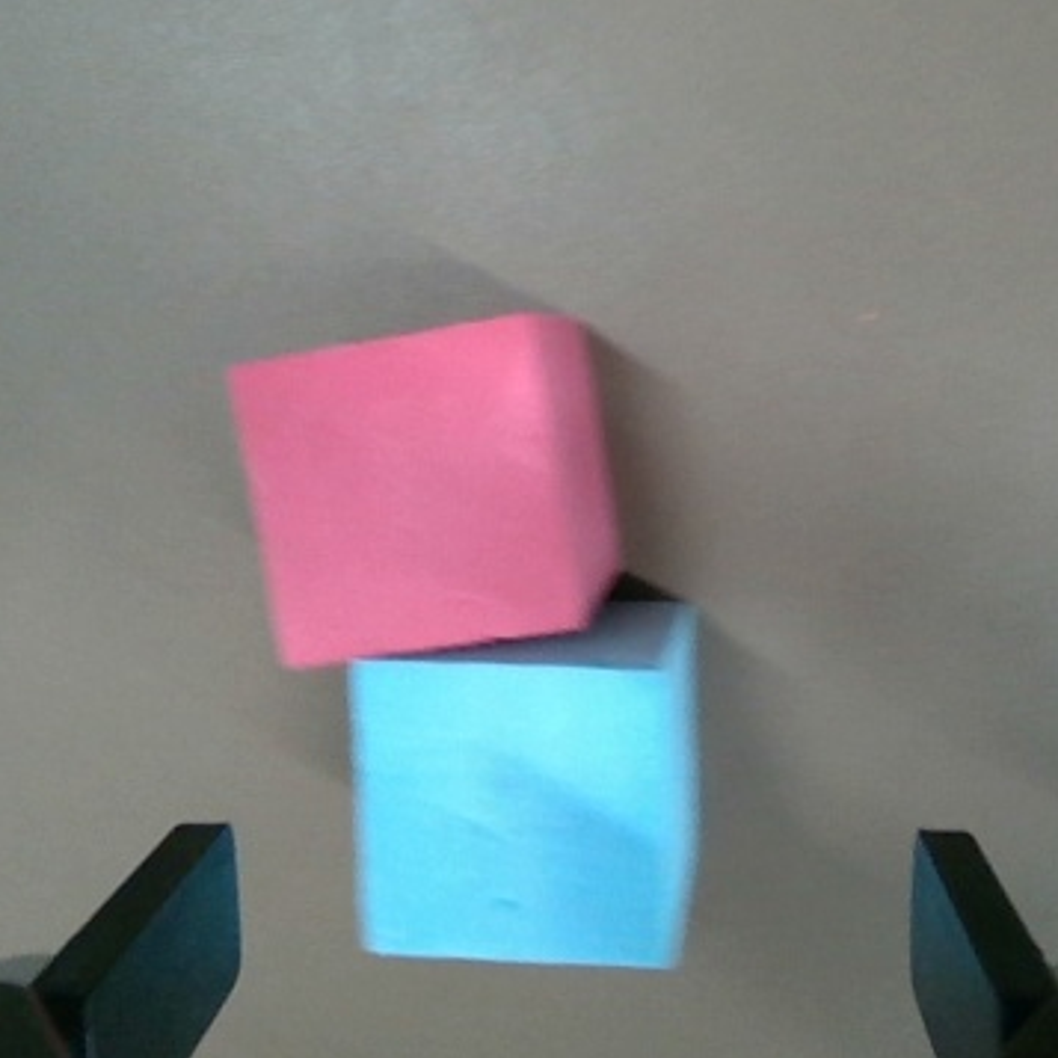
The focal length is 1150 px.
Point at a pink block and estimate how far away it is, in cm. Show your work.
Position in the image: (431, 475)
Edges: (404, 335), (453, 645)
Size in the image = √((453 − 404)² + (645 − 335)²) = 314 px
Actual size ≈ 5.9 cm
Distance = focal length × actual size ÷ size in the image = 1150 × 5.9 ÷ 314 = 21.6 cm
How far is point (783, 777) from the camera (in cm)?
27.5
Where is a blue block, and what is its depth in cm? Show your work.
Position in the image: (529, 766)
Edges: (522, 643), (527, 963)
Size in the image = √((527 − 522)² + (963 − 643)²) = 320 px
Actual size ≈ 6.2 cm
Distance = focal length × actual size ÷ size in the image = 1150 × 6.2 ÷ 320 = 22.3 cm
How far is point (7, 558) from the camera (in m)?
0.286
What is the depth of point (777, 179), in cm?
25.9
